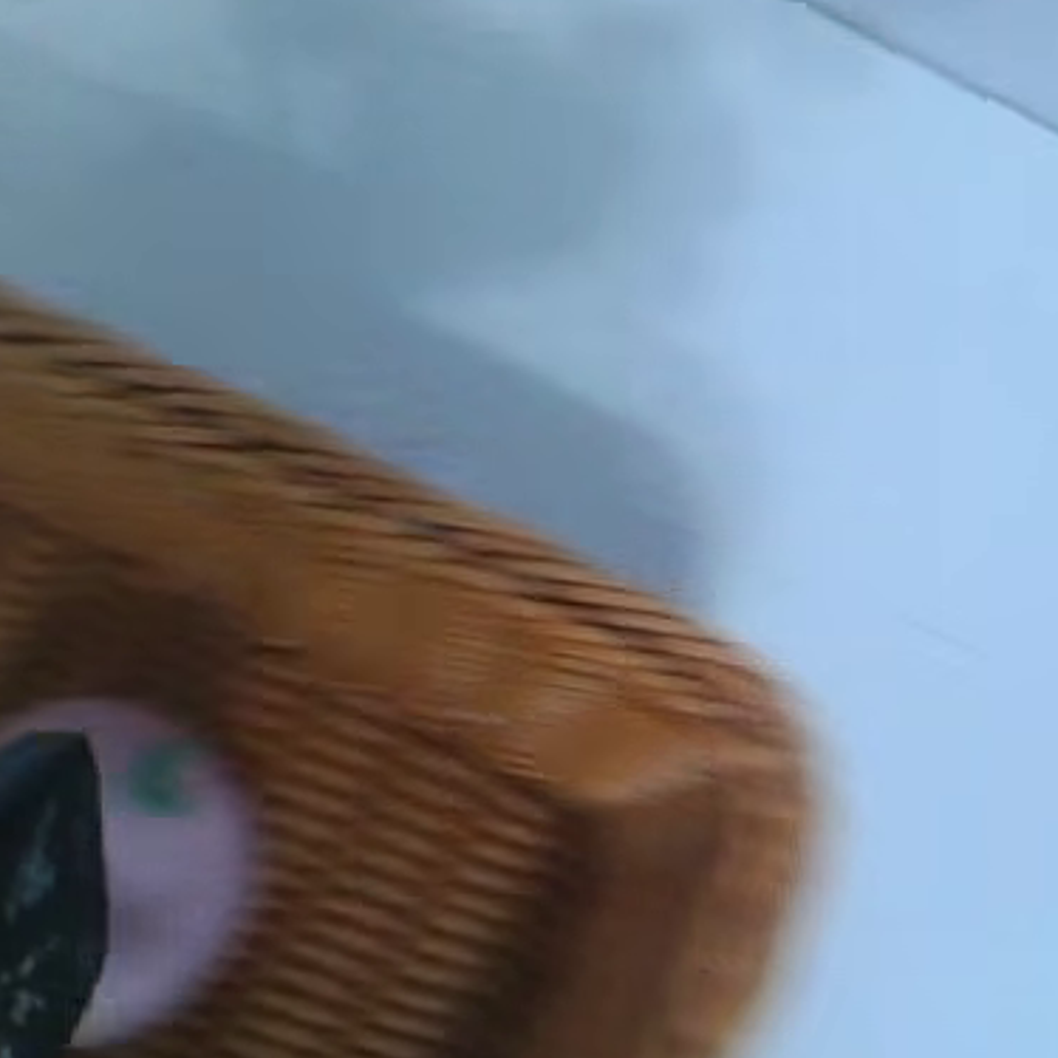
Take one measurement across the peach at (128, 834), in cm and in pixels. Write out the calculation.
Actual size ≈ 6.8 cm
Edges: (80, 700), (189, 1001)
Apparent size = √((189 - 80)² + (1001 - 700)²) = 320 px
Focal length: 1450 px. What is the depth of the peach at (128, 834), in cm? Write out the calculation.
Depth = focal length × actual size / apparent size = 1450 × 6.8 / 320 = 30.8 cm
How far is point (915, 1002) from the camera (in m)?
0.309
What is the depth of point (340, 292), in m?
0.338
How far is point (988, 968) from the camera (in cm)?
31.0
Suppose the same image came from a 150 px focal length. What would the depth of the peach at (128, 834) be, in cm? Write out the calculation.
Depth = focal length × actual size / apparent size = 150 × 6.8 / 320 = 3.2 cm
